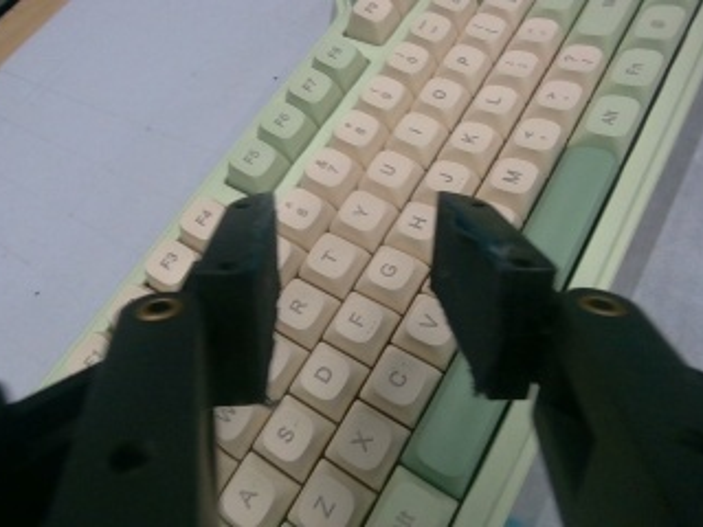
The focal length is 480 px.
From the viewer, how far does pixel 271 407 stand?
0.449 ft

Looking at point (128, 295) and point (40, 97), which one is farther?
point (40, 97)

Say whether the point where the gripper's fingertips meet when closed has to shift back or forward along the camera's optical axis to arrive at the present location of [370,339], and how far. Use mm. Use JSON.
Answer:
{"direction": "forward", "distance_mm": 31}

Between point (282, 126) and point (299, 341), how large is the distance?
81 millimetres

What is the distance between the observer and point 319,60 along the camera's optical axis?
0.613 ft

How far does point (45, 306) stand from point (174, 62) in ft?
0.506

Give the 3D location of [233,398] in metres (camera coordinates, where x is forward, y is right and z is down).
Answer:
(0.083, -0.021, 0.024)

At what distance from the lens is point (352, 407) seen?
0.133m

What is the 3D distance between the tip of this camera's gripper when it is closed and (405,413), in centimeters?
5.2

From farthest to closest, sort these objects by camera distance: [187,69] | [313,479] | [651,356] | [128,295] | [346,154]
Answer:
[187,69], [346,154], [128,295], [313,479], [651,356]

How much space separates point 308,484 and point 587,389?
8.3 centimetres

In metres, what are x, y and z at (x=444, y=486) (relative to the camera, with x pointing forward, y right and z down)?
(0.121, 0.023, 0.056)

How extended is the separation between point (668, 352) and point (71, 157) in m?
0.276

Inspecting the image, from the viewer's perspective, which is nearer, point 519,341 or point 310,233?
point 519,341

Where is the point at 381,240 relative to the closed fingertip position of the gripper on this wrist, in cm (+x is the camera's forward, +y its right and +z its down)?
(5.1, 0.9, -0.3)

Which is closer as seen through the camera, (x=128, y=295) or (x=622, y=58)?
(x=128, y=295)

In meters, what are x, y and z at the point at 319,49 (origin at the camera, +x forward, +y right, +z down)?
(0.190, -0.013, -0.086)

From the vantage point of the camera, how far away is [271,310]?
0.090m

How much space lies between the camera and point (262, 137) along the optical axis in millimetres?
177

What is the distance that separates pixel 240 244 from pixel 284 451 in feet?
0.227

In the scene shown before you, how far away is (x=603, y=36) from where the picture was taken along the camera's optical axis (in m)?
0.177

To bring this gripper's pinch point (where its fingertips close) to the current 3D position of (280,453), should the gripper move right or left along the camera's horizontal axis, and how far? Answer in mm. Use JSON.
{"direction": "left", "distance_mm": 20}

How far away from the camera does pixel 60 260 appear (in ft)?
0.712

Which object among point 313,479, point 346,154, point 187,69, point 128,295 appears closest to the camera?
point 313,479

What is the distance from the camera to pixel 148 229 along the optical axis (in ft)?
0.707

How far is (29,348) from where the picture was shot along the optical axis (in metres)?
0.197

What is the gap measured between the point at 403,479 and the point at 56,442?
8.6cm
